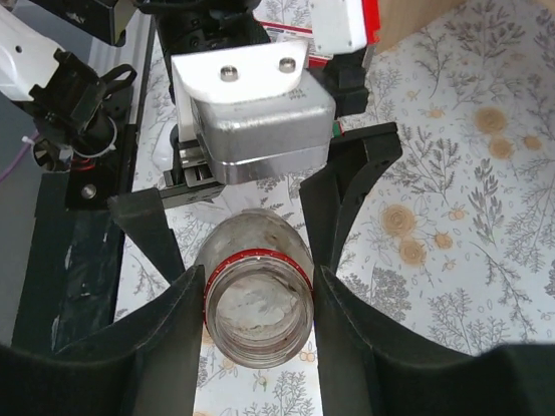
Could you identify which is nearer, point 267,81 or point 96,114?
point 267,81

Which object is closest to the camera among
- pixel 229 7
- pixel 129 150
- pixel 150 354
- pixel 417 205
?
pixel 150 354

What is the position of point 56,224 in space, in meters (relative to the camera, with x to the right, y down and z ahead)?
(-0.289, 0.021, 0.504)

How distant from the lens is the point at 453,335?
1.382ft

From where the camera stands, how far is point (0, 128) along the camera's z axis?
0.565m

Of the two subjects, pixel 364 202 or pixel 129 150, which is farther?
pixel 129 150

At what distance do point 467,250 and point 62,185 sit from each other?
0.518 metres

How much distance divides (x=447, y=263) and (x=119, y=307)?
0.383 m

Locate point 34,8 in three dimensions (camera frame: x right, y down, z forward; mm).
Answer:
(-405, -333, 651)

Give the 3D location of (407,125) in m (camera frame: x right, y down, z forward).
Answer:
(0.167, -0.105, 0.514)

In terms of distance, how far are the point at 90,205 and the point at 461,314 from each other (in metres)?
0.465

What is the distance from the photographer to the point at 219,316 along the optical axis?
0.132 m

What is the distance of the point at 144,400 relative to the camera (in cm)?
6.9

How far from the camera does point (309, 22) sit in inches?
23.10

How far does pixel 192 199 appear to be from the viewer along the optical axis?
0.784ft

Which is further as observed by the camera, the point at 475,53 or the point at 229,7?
the point at 475,53

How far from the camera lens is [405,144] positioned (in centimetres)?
50.5

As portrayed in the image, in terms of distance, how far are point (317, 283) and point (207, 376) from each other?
340 mm

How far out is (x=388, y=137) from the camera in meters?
0.202

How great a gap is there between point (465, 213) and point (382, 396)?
0.454 m

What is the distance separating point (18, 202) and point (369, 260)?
0.467 m

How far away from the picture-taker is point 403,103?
0.527 m

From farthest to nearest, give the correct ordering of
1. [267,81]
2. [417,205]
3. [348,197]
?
1. [417,205]
2. [348,197]
3. [267,81]
